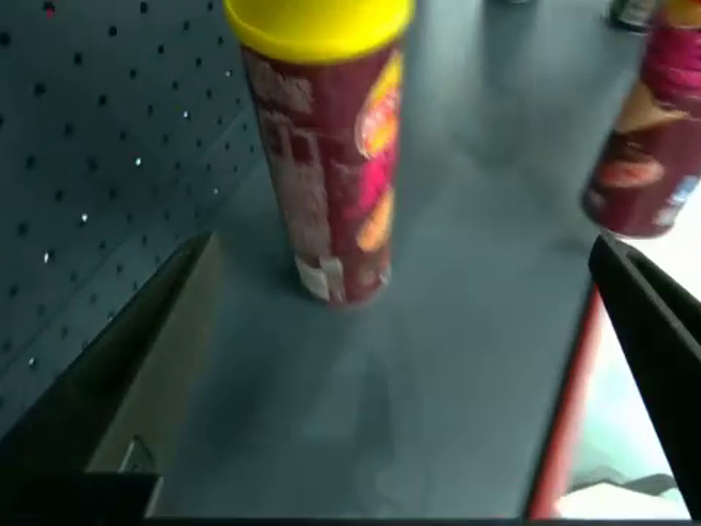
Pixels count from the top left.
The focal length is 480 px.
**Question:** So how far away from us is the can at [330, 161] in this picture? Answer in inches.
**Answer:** 8.4

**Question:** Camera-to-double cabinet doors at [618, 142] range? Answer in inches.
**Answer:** Double cabinet doors not visible

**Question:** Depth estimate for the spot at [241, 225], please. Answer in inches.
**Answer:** 14.9

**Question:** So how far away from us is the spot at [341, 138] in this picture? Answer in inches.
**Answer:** 8.0

